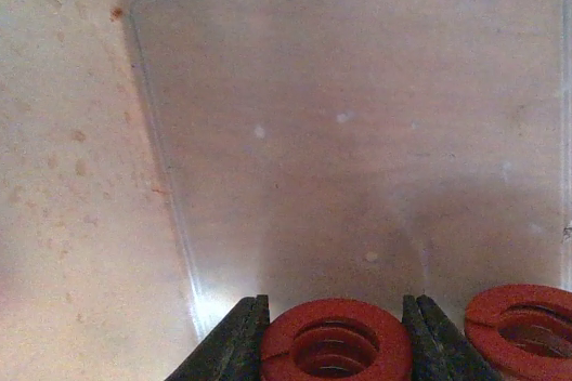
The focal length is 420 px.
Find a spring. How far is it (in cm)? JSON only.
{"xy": [337, 346], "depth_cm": 8.7}
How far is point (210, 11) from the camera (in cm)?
8.6
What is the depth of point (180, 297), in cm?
10.5
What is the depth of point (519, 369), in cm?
7.2
